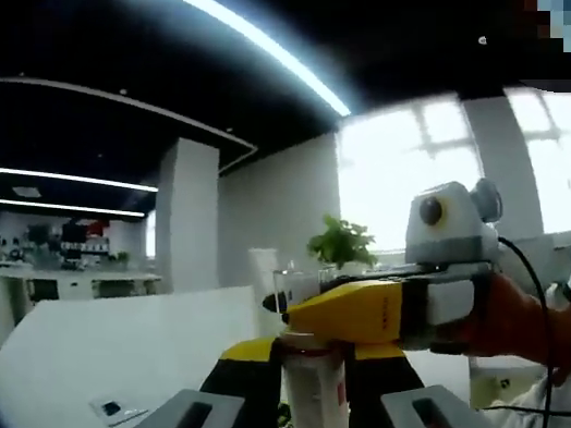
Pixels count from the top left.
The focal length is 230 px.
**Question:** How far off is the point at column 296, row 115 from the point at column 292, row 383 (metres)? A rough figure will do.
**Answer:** ~3.33 m

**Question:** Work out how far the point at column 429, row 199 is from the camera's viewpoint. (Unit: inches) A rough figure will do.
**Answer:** Roughly 6 in from the viewpoint.

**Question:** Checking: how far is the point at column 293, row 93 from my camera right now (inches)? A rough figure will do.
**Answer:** It's 103 in away.

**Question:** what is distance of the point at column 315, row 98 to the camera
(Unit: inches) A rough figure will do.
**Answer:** Approximately 107 in.

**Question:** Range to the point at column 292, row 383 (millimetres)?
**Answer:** It's 91 mm away.

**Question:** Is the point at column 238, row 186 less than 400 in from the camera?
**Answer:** Yes.

